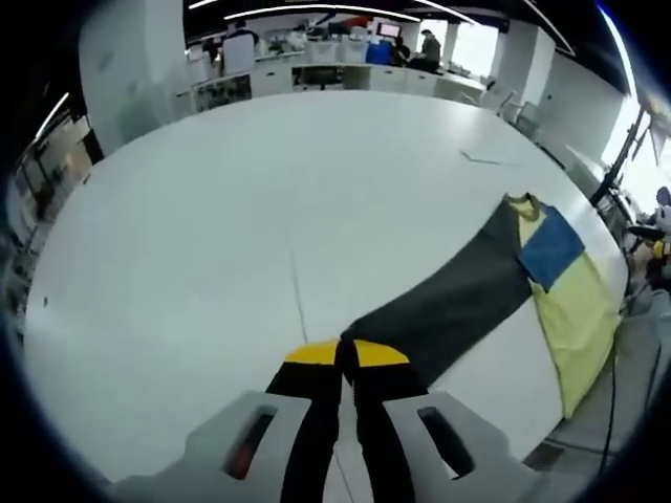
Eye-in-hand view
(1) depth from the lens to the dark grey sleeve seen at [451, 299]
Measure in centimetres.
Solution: 23.6 centimetres
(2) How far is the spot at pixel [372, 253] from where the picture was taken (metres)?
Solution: 0.281 metres
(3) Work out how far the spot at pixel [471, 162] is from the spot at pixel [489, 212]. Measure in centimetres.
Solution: 18.6 centimetres
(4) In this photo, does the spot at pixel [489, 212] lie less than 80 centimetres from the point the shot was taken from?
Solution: Yes
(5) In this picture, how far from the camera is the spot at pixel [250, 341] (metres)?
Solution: 0.204 metres
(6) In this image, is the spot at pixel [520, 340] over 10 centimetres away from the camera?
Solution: Yes
